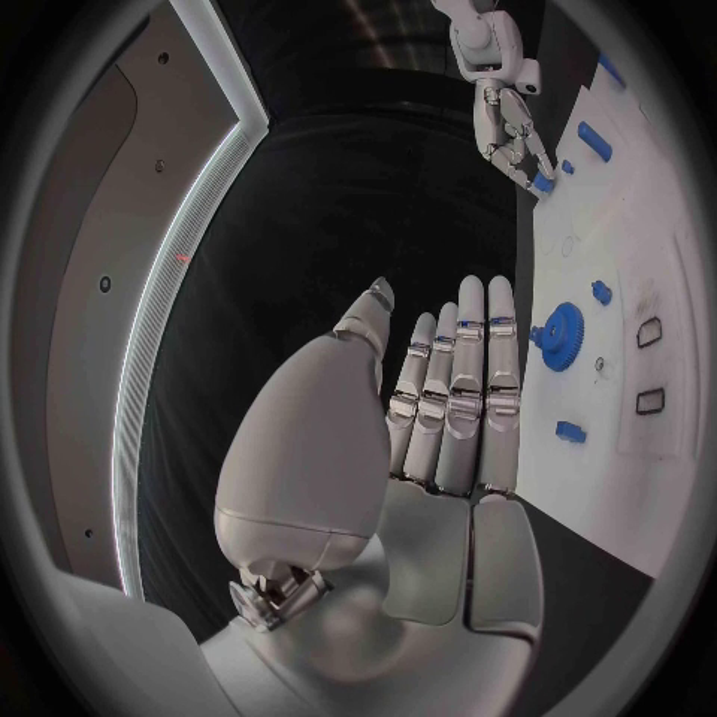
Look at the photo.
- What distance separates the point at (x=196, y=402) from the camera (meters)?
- Approximately 0.637 m
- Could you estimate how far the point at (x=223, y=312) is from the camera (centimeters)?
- Approximately 69.2 cm
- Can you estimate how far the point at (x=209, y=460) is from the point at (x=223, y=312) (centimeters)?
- Approximately 45.8 cm
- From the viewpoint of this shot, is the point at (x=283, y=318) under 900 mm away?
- Yes
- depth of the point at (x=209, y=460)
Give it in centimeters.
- Approximately 57.4 cm
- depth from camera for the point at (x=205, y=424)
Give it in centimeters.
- Approximately 60.8 cm
